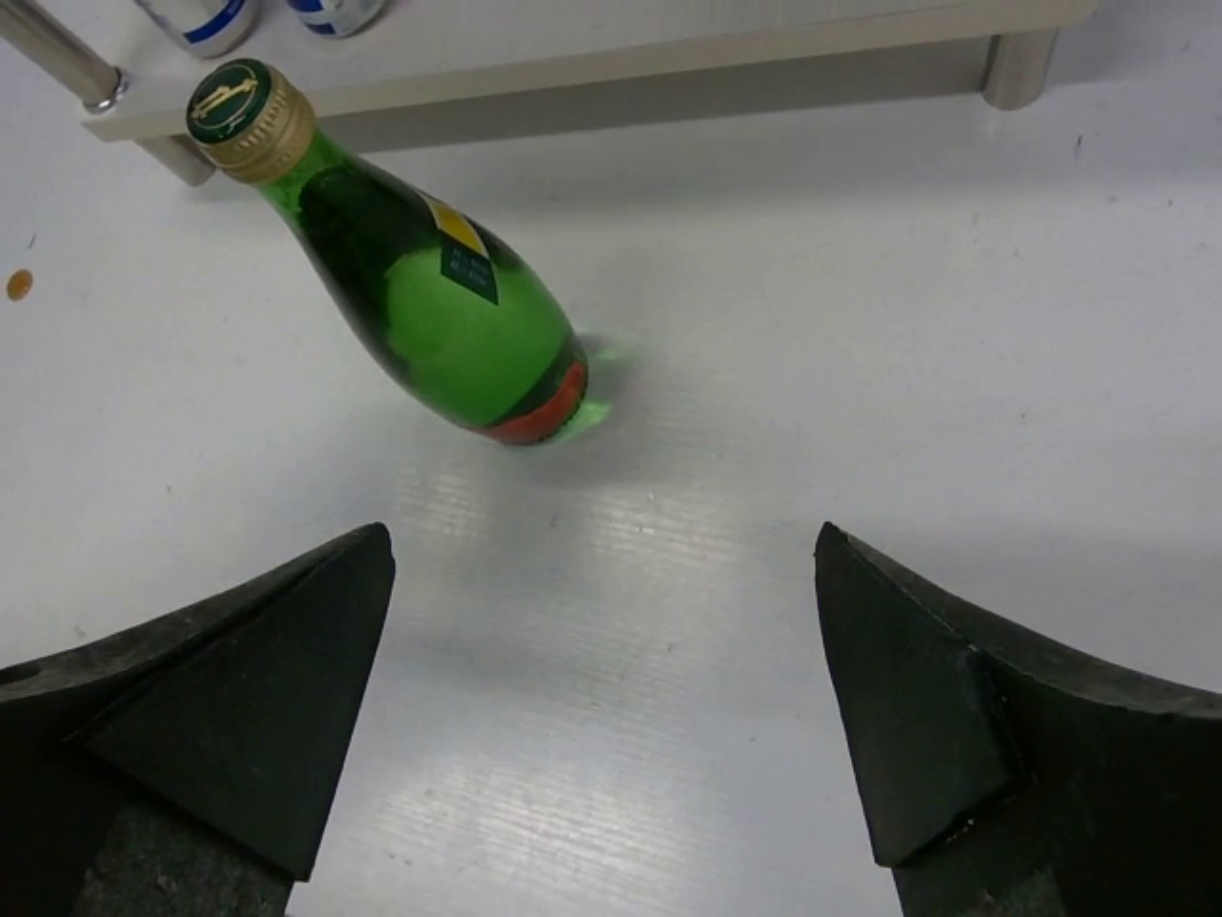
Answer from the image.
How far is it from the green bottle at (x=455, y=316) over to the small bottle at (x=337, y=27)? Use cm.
About 21.2 centimeters
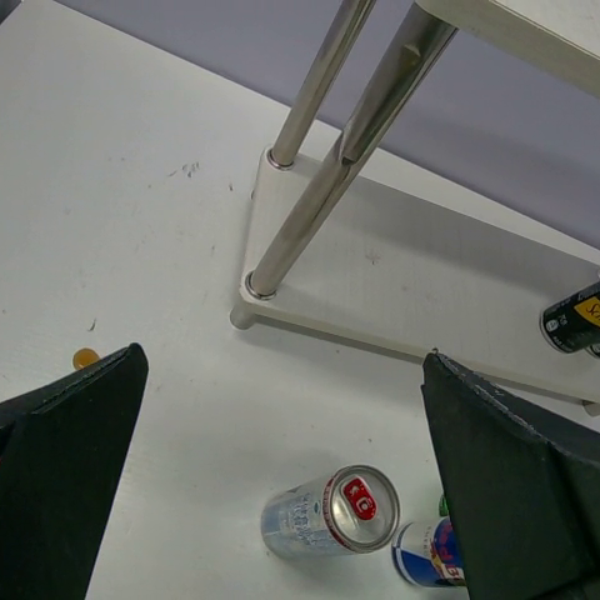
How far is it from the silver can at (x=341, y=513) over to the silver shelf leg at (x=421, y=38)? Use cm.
About 26.5 centimeters
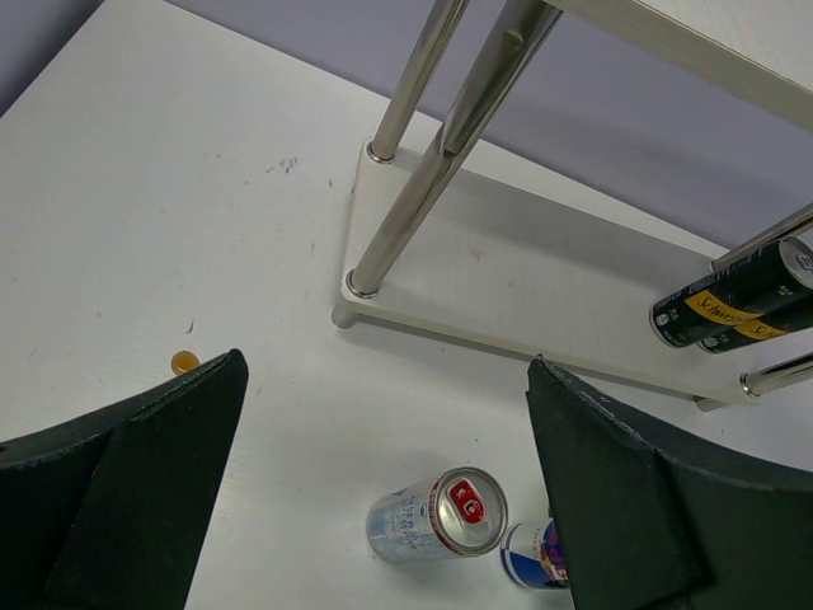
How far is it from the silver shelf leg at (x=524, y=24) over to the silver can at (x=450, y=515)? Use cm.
About 26.4 centimeters
